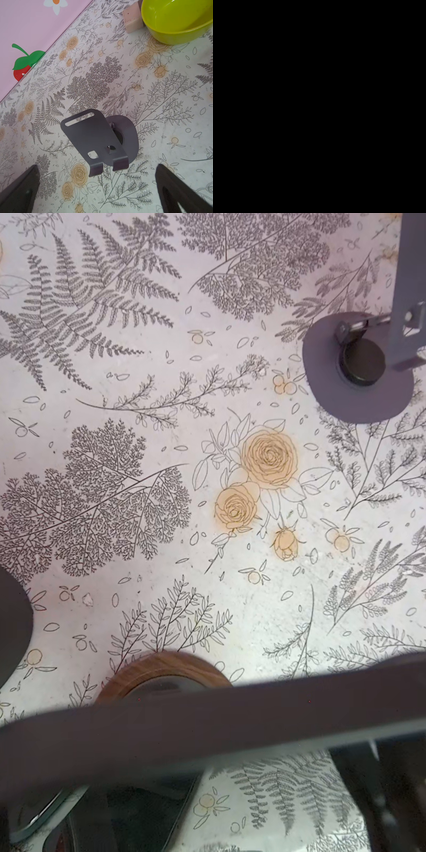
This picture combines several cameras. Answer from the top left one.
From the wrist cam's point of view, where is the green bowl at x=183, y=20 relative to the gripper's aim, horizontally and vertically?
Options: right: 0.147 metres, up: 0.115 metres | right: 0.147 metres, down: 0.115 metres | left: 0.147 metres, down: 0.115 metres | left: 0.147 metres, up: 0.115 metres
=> right: 0.147 metres, up: 0.115 metres
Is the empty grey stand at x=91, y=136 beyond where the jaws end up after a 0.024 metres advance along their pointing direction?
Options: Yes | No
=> Yes
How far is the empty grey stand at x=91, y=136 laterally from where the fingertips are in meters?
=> Left: 0.006 metres
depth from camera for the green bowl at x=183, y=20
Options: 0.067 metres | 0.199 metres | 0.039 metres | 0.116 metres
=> 0.199 metres
